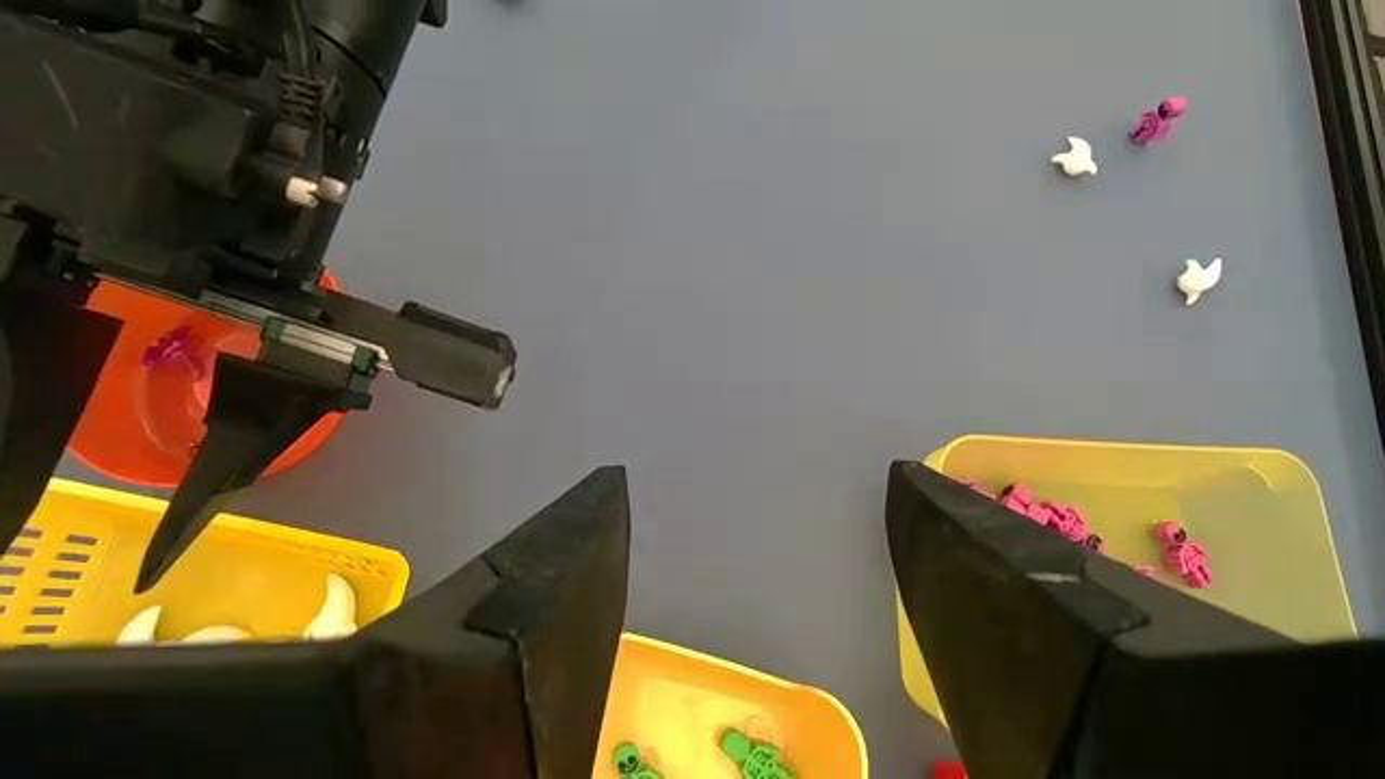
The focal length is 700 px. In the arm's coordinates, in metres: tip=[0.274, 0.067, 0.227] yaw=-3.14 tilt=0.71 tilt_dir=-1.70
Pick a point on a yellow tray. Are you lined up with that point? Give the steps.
Yellow tray: at (1238, 494)
Where the gripper would land if lowered straight down: (658, 596)
Offset right in the image ≈ 0.286 m
Offset up in the image ≈ 0.050 m
Image right, in the arm's axes = (cos(yaw), sin(yaw)) = (cos(-3.14), sin(-3.14)) = (-1.000, -0.002)
Image up, in the arm's axes = (-sin(yaw), cos(yaw)) = (0.002, -1.000)
Move = offset right · image right + offset up · image up = 0.286 · (-1.000, -0.002) + 0.050 · (0.002, -1.000) = (-0.286, -0.051) m
Goal = tip + move = (0.274, 0.067) + (-0.286, -0.051) = (-0.012, 0.016) m
Distance to move = √((-0.286)² + (-0.051)²) = 0.291 m
Lined up (within 0.02 m)? 0.291 ≥ 0.02, so no
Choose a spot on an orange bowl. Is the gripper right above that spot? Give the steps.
Orange bowl: at (117, 446)
Where the gripper would land if lowered straight down: (658, 596)
Offset right in the image ≈ -0.230 m
Offset up in the image ≈ 0.055 m
Image right, in the arm's axes = (cos(yaw), sin(yaw)) = (cos(-3.14), sin(-3.14)) = (-1.000, -0.002)
Image up, in the arm's axes = (-sin(yaw), cos(yaw)) = (0.002, -1.000)
Move = offset right · image right + offset up · image up = -0.230 · (-1.000, -0.002) + 0.055 · (0.002, -1.000) = (0.230, -0.055) m
Goal = tip + move = (0.274, 0.067) + (0.230, -0.055) = (0.504, 0.012) m
Distance to move = √(0.230² + (-0.055)²) = 0.236 m
Lined up (within 0.02 m)? 0.236 ≥ 0.02, so no
